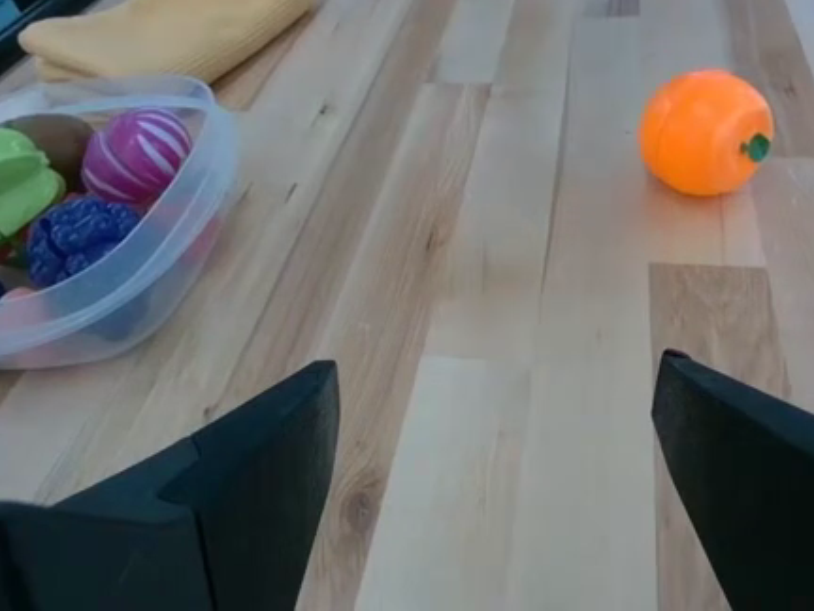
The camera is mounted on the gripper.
> I need to know whether the orange toy fruit at pixel <707, 117> is narrow enough for fingers that open to 3 cm. Is it?
Nope
> Tell me: right or left, which way does the orange toy fruit at pixel <707, 117> have to move to be centred across the width of the photo?
Left
